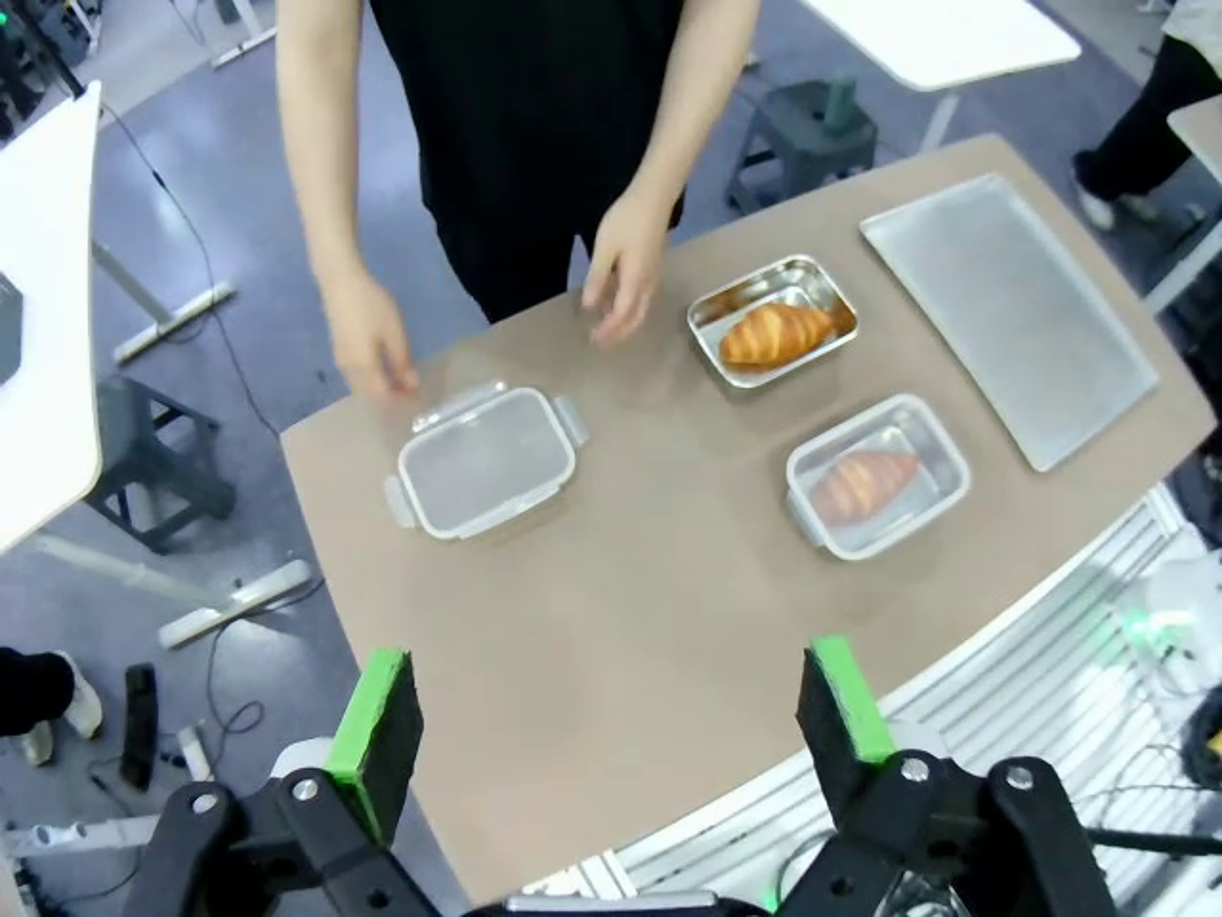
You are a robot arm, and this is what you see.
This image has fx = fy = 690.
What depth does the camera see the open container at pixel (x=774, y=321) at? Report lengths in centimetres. Estimated at 76.7 centimetres.
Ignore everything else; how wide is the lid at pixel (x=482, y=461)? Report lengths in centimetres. My estimate is 21.6 centimetres.
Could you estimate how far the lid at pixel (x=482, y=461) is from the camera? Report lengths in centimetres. It's roughly 76.7 centimetres from the lens.
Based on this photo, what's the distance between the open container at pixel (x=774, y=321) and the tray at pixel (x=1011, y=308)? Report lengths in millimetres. approx 369 millimetres
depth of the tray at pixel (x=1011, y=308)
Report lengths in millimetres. 823 millimetres or so.
